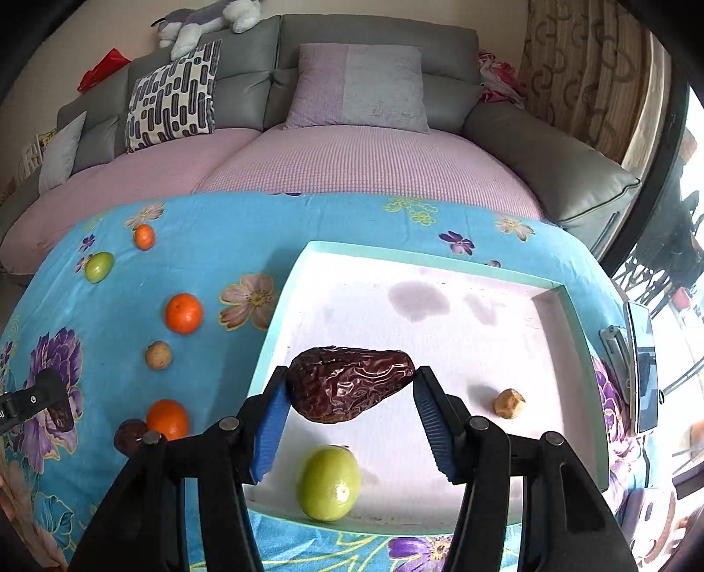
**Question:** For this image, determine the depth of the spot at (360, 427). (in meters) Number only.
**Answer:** 0.179

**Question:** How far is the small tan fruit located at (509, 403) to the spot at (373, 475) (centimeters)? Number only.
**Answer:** 11.3

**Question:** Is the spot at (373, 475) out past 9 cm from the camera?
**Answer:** yes

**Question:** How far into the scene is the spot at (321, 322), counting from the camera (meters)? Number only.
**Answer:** 0.234

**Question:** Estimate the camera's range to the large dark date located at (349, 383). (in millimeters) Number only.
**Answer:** 104

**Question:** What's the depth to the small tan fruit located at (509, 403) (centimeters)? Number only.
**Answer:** 16.8

